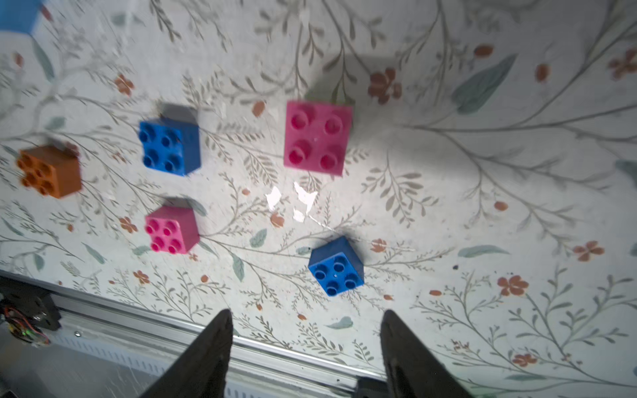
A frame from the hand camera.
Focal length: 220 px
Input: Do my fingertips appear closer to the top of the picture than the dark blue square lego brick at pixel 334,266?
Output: Nope.
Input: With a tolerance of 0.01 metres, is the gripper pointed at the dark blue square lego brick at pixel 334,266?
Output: nope
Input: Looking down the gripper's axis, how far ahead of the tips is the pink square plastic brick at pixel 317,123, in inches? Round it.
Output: Close to 2 inches.
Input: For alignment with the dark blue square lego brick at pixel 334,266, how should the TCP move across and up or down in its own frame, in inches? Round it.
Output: It's 1 inch right and 1 inch down in the gripper's frame.
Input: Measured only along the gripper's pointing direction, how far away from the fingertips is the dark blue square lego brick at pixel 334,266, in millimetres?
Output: That'd be 62 millimetres.
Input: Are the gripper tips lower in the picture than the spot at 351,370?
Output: Nope.
